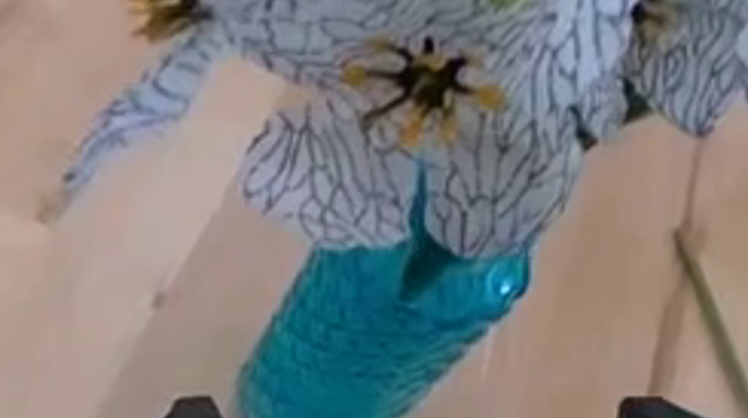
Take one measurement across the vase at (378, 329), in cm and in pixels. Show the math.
Real size: about 5.0 cm
Edges: (306, 257), (432, 382)
Size in pixels = sqrt((432 - 306)^2 + (382 - 257)^2) = 177 px
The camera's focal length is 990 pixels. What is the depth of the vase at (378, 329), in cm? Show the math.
Depth = focal length * real size / size in pixels = 990 * 5.0 / 177 = 28.0 cm
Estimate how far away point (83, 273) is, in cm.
35.1
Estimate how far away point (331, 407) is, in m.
0.301
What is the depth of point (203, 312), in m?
0.358
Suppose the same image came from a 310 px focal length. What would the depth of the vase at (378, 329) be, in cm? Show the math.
Depth = focal length * real size / size in pixels = 310 * 5.0 / 177 = 8.8 cm
